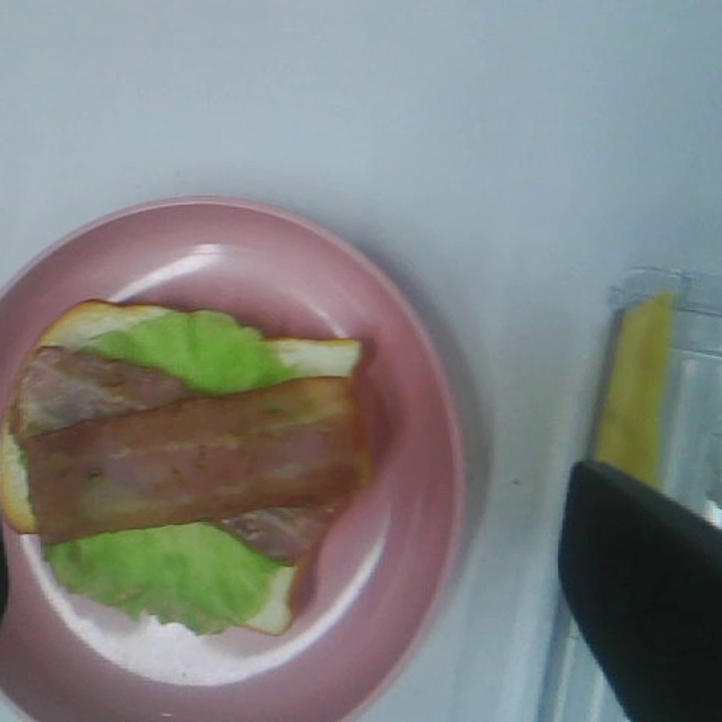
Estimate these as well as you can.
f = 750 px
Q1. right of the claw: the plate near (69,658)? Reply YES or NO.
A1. NO

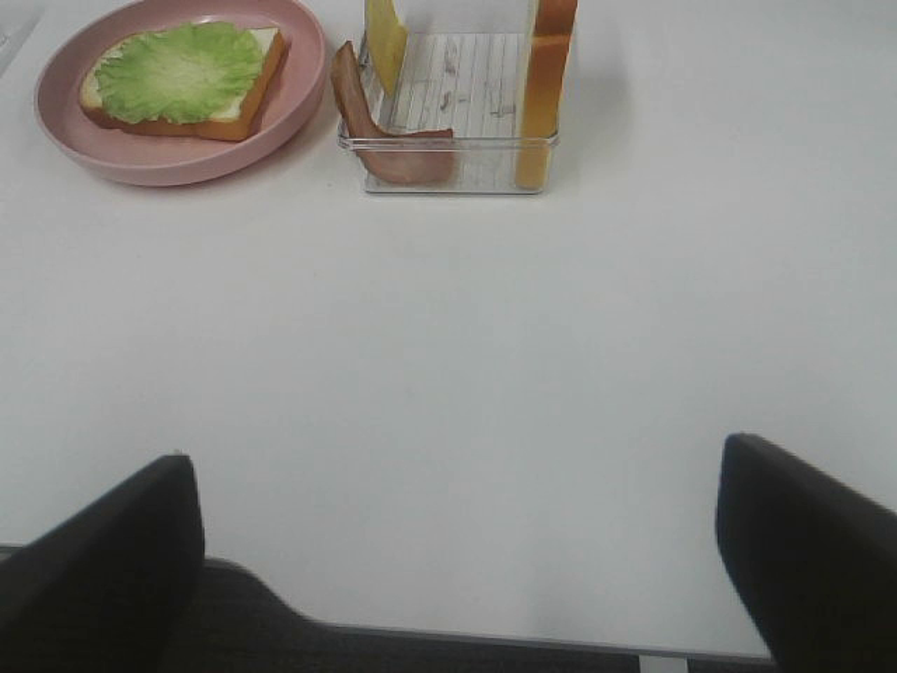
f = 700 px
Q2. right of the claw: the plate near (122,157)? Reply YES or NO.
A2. NO

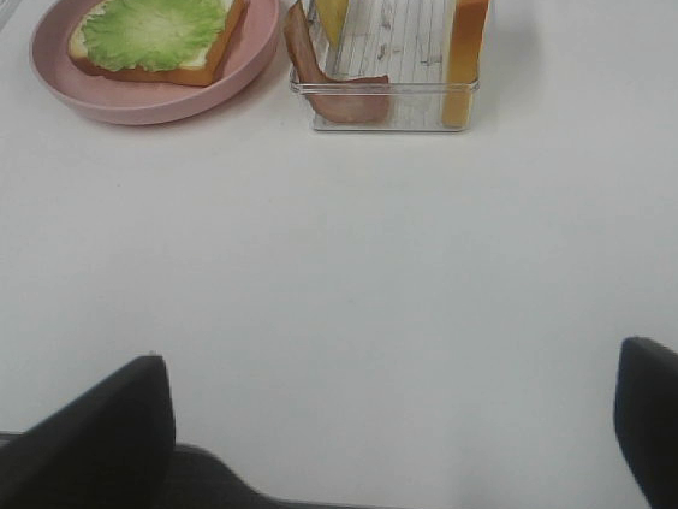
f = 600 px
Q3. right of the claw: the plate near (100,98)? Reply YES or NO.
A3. NO

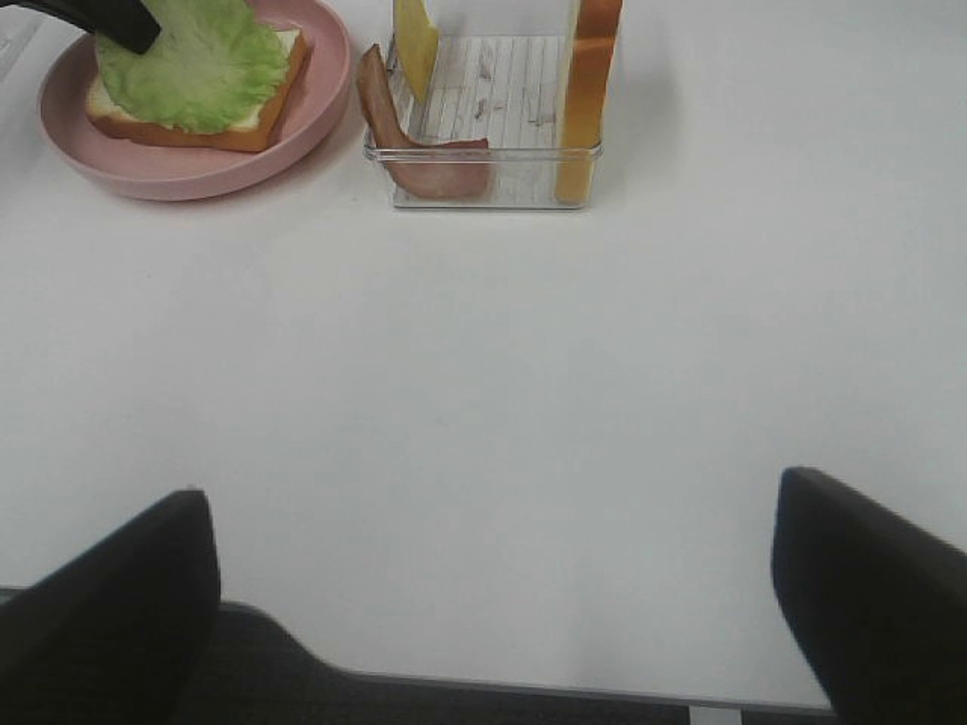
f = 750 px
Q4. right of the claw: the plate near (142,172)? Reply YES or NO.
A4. NO

